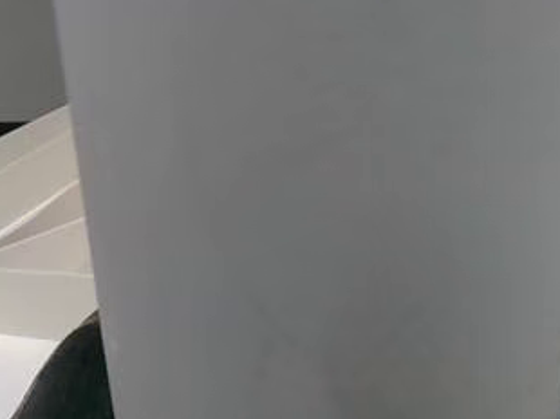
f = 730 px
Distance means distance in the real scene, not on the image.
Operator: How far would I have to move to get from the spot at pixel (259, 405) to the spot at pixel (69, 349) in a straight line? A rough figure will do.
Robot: about 3 cm
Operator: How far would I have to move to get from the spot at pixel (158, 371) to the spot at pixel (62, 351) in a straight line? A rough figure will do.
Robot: about 2 cm
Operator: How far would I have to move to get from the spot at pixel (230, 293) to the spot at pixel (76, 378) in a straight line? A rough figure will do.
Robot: about 2 cm
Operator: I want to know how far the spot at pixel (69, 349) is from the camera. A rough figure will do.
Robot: about 7 cm
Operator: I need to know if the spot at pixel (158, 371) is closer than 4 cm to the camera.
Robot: no
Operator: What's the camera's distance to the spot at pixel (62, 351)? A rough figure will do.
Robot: about 7 cm
